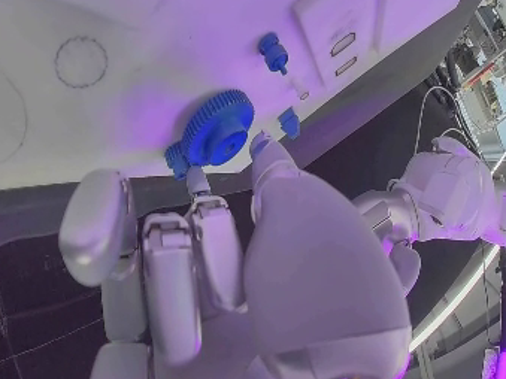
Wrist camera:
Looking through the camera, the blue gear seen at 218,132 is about 138 mm away.
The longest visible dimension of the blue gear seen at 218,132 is 57 mm.
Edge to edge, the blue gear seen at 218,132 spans 40 mm.
